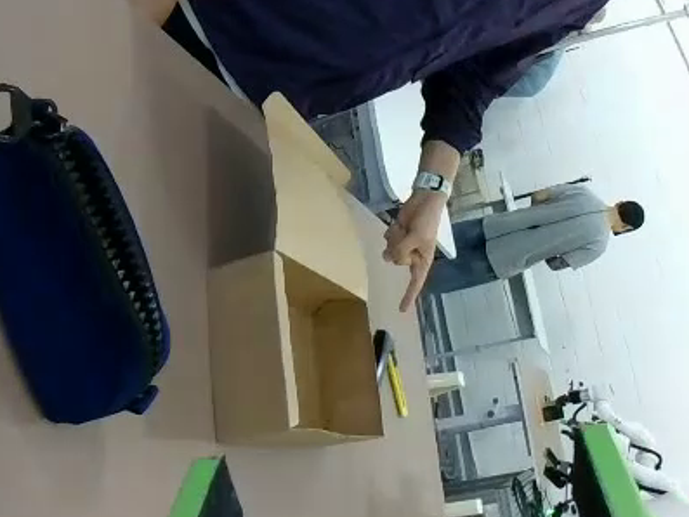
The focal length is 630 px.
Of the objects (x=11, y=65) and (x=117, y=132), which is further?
(x=117, y=132)

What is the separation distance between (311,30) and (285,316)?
1.335 feet

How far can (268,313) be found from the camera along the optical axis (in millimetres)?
614

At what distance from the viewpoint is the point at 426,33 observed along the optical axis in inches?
31.78

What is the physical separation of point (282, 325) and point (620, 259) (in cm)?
404.6

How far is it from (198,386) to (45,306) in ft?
0.753

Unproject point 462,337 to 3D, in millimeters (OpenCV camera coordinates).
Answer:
(816, 548, 4283)

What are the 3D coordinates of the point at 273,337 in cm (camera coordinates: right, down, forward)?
(-6.9, 7.6, 60.4)

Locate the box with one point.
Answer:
(292, 340)

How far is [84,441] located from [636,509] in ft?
1.436

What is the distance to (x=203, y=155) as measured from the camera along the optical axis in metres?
0.709

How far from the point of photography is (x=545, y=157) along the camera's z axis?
4.638m

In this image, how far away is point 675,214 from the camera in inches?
158.41

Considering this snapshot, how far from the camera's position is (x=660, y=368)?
149.05 inches

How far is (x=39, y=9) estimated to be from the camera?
0.492 meters

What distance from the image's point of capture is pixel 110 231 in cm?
40.0

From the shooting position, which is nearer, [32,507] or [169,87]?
[32,507]

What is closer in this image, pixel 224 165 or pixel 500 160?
pixel 224 165
